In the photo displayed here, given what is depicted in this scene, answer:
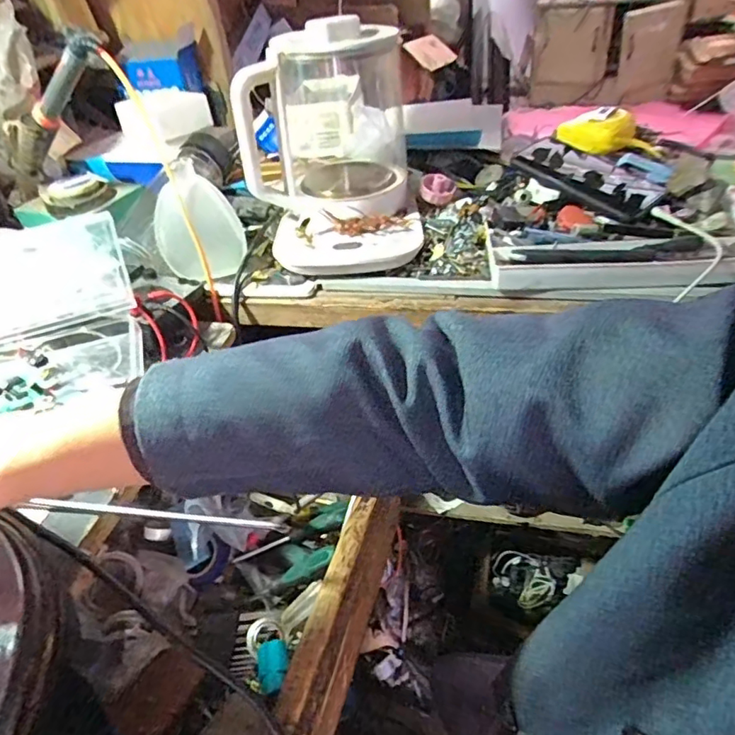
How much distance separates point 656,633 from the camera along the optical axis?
26.2 cm

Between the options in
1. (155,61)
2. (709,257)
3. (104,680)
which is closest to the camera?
(104,680)

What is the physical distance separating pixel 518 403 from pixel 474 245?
1.219 feet

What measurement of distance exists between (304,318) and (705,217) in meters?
0.436

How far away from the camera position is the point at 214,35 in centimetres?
98.2

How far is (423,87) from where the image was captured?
1.908m

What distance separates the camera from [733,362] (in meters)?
0.236

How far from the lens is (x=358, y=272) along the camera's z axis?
60.1cm

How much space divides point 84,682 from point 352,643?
0.228 metres

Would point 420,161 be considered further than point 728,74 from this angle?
No

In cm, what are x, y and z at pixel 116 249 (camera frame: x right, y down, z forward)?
(-25.3, -11.9, 56.0)

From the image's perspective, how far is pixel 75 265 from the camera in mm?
533

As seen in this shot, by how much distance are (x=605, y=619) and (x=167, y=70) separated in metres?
1.039

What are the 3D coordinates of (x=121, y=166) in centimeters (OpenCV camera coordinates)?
(-35.1, -28.7, 79.2)

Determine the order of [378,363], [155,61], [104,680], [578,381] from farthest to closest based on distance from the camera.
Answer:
1. [155,61]
2. [104,680]
3. [378,363]
4. [578,381]

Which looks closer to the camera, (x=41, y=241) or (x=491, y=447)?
(x=491, y=447)

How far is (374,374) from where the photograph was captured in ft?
0.992

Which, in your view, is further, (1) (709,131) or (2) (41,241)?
(1) (709,131)

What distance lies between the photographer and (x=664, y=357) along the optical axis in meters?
0.250

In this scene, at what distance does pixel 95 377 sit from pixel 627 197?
56.3 cm

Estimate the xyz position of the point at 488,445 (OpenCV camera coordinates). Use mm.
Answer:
(62, 40, 286)

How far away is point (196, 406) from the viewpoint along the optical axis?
0.975ft

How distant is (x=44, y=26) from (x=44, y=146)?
0.381m
